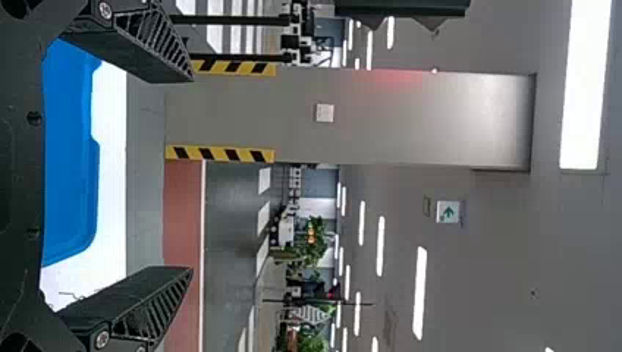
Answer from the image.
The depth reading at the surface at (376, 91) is 2.30m.
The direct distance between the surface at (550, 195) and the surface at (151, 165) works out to 2.69m.
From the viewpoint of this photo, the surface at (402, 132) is 2.30m away.
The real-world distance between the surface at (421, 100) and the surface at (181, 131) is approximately 1.76m.
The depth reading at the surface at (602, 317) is 1.74m.
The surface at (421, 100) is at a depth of 2.30m.
